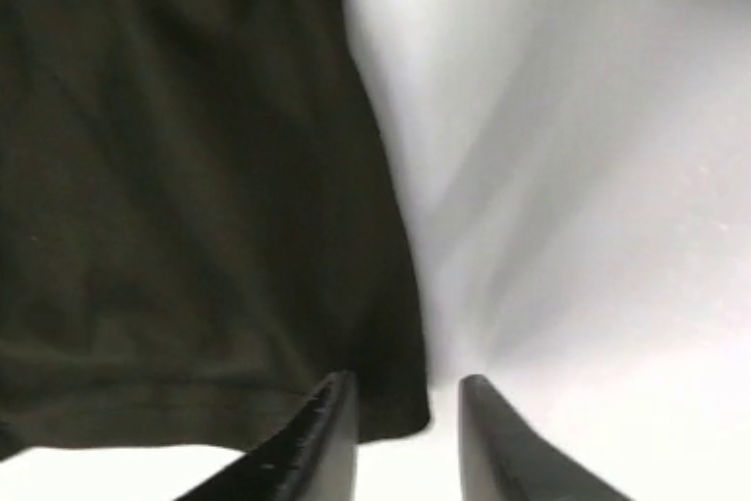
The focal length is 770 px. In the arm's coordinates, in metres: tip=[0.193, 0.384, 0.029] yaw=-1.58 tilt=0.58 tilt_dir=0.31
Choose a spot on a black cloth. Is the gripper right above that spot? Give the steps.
Black cloth: pixel (80, 131)
Where the gripper would land: (417, 359)
Gap right in the image ≈ -0.066 m
Gap up in the image ≈ 0.046 m
Image right, in the arm's axes = (cos(yaw), sin(yaw)) = (cos(-1.58), sin(-1.58)) = (-0.009, -1.000)
Image up, in the arm's axes = (-sin(yaw), cos(yaw)) = (1.000, -0.009)
Move = gap right × image right + gap up × image up = -0.066 × (-0.009, -1.000) + 0.046 × (1.000, -0.009) = (0.047, 0.066) m
New position = tip + move = (0.193, 0.384) + (0.047, 0.066) = (0.240, 0.450) m
Distance to move = √(0.047² + 0.066²) = 0.081 m
Lined up (within 0.02 m)? 0.081 ≥ 0.02, so no
